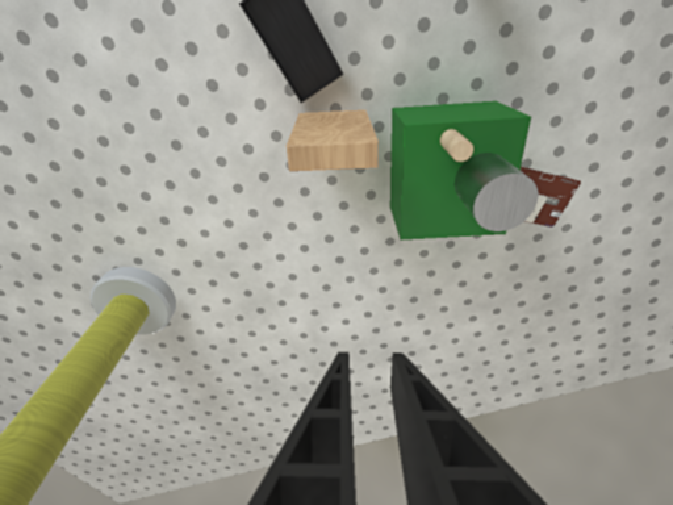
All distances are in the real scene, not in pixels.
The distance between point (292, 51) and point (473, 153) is 16.8cm.
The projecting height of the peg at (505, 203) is 4.7cm.
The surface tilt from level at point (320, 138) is 89 deg.
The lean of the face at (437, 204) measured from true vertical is 90 deg.
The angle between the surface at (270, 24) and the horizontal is 0 deg.
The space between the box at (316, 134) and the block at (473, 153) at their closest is 2.3cm.
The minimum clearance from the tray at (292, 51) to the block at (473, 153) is 5.1cm.
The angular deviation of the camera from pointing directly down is 32 deg.
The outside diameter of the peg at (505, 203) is 4.3cm.
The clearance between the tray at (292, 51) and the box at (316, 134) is 0.9cm.
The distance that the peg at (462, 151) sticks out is 3.0cm.
